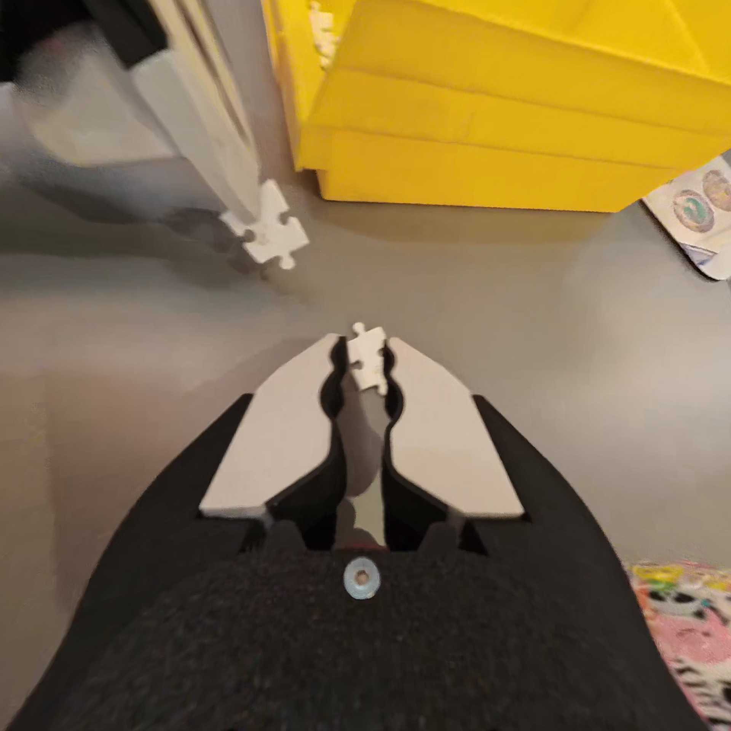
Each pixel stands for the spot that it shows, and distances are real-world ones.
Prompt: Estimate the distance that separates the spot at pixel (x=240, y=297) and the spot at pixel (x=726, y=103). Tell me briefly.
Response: I'd say 27.9cm.

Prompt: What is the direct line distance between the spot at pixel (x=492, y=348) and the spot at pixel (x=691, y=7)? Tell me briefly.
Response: Just about 28.5cm.

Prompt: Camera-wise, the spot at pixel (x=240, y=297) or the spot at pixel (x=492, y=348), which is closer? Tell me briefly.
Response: That's the spot at pixel (x=240, y=297).

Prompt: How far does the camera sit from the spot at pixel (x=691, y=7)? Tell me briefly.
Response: Maybe 21.7cm.

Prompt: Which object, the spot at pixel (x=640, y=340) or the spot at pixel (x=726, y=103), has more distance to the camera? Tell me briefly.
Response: That would be the spot at pixel (x=640, y=340).

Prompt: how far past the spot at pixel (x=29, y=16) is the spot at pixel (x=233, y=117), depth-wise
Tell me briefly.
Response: Roughly 3.8cm farther from the camera.

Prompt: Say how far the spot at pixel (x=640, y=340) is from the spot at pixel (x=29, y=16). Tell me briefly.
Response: That's roughly 34.7cm.

